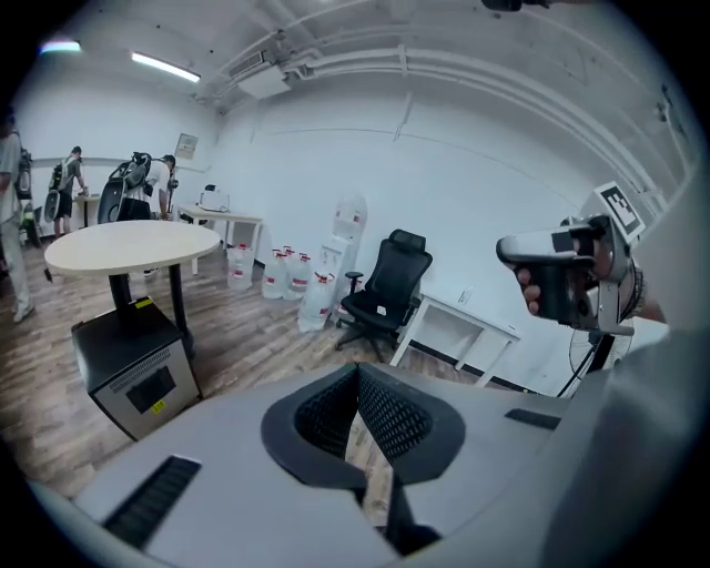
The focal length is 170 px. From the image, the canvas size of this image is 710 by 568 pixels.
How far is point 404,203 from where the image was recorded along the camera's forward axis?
184.4cm

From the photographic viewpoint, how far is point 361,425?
0.908 metres

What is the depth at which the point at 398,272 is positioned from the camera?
5.775ft

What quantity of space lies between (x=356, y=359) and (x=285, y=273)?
4.650 ft

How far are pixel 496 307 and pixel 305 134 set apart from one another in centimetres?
372.9

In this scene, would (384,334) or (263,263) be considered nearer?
(384,334)

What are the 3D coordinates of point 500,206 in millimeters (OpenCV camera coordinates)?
(1592, -790, 1424)

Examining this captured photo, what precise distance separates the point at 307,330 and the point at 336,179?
2007 mm

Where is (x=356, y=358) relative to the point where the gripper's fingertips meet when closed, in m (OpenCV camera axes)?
(-0.007, 0.737, 1.431)

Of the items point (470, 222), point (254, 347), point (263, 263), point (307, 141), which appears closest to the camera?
point (254, 347)

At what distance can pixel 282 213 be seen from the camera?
2.575m

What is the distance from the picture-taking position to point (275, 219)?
265.0 centimetres

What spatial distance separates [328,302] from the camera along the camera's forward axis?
1761 mm

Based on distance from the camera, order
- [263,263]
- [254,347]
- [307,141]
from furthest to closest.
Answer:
[263,263], [307,141], [254,347]

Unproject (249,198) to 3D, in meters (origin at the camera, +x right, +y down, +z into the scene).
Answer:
(-2.195, -1.643, 2.884)

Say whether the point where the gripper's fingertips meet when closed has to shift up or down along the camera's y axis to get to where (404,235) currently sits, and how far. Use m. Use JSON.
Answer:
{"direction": "up", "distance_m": 0.508}

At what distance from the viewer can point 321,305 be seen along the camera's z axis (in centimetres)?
170.0

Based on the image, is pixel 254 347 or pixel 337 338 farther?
pixel 337 338

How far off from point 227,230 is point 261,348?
11.062 ft

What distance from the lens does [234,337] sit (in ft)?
4.210

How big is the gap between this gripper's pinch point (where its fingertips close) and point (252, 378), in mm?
1366

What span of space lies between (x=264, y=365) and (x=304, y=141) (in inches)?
125.02

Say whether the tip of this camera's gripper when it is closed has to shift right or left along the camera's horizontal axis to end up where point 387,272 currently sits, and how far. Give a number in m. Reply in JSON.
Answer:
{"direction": "right", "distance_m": 0.333}

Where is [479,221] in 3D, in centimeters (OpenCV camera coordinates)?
(135.1, -62.6, 154.2)

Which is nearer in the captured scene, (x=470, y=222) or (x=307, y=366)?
(x=307, y=366)

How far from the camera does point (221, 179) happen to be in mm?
3284

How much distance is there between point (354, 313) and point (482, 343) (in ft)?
5.008
